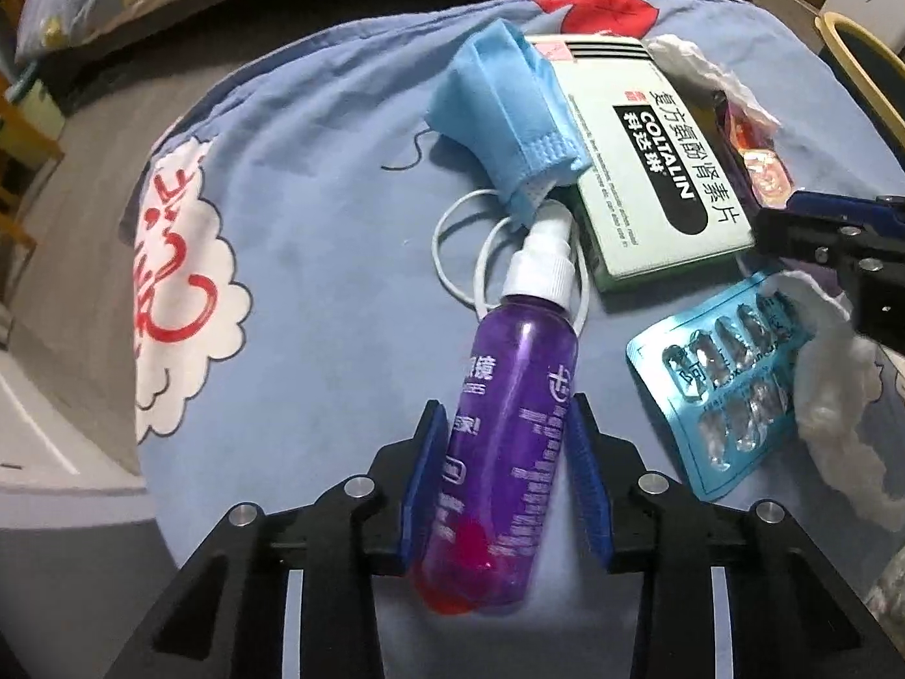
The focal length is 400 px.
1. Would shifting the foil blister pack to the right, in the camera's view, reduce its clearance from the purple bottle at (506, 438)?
No
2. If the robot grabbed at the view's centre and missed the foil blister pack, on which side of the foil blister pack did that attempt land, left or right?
Left
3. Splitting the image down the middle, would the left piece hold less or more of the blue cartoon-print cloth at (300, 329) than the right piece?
More
